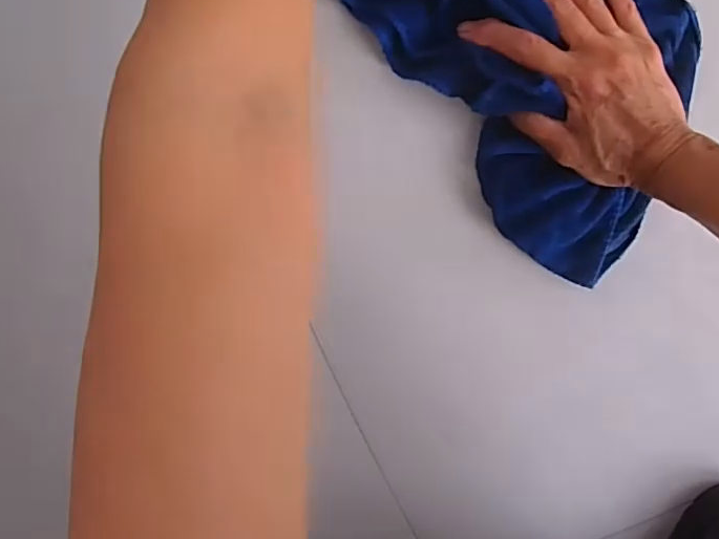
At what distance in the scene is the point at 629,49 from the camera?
1.056ft

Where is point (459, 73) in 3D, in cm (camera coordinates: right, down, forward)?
(5.4, -10.9, 34.3)

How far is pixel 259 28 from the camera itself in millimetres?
192

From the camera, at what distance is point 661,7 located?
332mm

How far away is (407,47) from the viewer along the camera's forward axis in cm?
35.1

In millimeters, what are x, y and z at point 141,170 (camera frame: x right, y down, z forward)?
(-62, -26, 173)

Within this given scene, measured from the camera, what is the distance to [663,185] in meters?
0.320

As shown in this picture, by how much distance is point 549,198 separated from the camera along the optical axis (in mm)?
365

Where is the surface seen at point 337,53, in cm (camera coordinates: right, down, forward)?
(-1.5, -12.5, 36.2)

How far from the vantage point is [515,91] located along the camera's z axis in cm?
32.5

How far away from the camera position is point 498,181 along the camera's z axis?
1.219ft

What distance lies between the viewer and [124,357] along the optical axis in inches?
6.08
